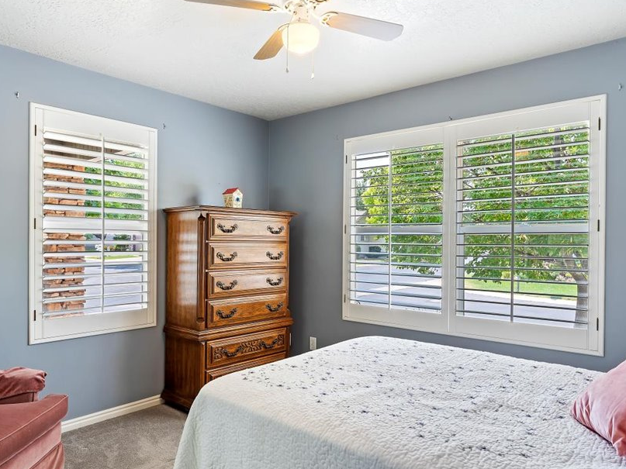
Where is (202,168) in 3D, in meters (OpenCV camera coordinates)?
(-1.02, -0.60, 4.18)

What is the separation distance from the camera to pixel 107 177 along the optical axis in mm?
3394

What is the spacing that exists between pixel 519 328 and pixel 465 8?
210 centimetres

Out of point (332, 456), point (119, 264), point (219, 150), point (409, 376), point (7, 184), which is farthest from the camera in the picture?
point (219, 150)

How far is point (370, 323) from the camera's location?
4046 millimetres

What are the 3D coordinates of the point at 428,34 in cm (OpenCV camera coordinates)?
(69, -121, 286)

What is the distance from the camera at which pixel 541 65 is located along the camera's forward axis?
3.29 meters

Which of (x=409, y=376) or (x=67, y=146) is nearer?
(x=409, y=376)

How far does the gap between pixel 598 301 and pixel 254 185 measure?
10.1 ft

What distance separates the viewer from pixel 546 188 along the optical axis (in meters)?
3.21

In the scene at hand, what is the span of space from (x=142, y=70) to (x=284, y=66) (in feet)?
3.50

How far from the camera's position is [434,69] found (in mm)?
3465

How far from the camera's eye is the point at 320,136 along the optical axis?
445cm

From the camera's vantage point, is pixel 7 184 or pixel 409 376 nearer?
pixel 409 376

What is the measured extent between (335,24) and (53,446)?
8.69 feet

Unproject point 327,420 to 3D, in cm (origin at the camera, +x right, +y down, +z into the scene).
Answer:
(5, 66, 164)

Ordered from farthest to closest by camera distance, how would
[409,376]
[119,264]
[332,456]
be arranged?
[119,264], [409,376], [332,456]

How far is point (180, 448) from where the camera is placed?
1942mm

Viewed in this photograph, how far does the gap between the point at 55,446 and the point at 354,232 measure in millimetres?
2749

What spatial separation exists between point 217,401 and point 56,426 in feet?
3.95

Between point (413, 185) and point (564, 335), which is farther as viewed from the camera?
point (413, 185)

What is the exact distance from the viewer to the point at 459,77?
3.63 m

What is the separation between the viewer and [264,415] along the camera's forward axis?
1723mm
